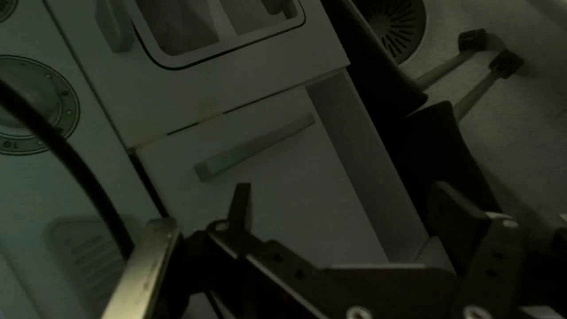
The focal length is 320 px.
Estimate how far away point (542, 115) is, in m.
0.718
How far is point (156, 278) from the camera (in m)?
0.088
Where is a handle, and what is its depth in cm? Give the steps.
Pixel: (111, 12)
Edges: (100, 30), (129, 18)
Span in pixels = √((129 - 100)² + (30 - 18)²) = 31 px
Physical span ≈ 1.9 cm
Distance from the camera = focal length × physical span / span in pixels = 320 × 1.9 / 31 = 19.6 cm
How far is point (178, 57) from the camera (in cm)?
23.3
